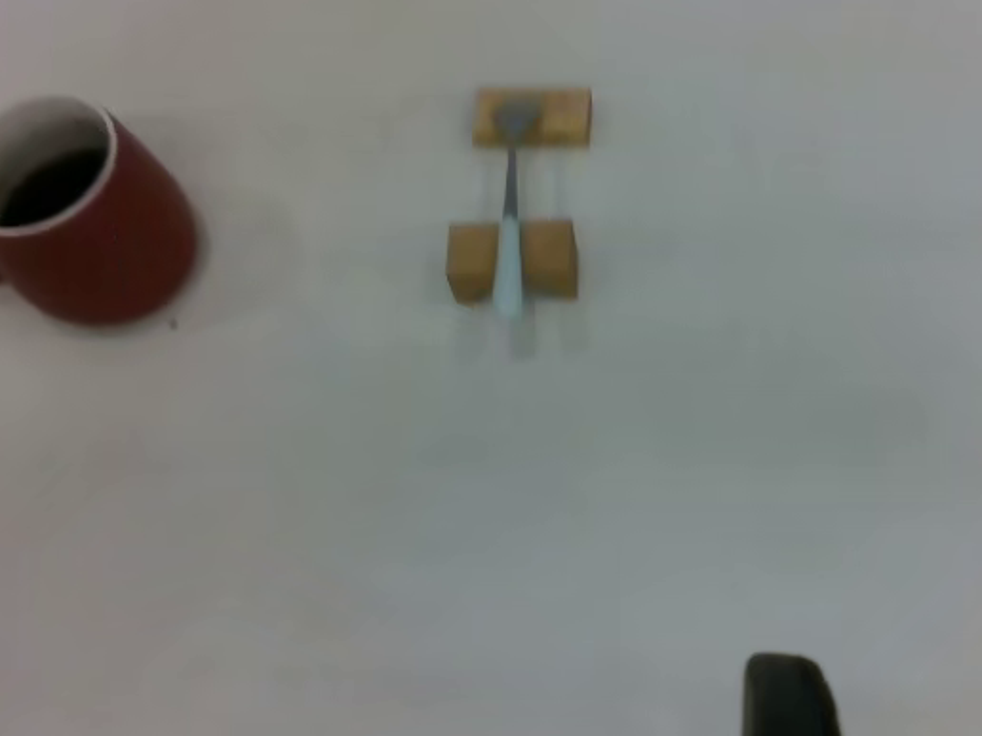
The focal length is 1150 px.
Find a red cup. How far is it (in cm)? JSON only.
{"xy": [94, 217], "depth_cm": 50.6}
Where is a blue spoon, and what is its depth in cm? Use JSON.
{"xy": [509, 217], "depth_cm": 54.5}
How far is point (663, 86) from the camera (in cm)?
60.6
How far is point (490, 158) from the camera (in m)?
0.593
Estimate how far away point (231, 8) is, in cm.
64.2
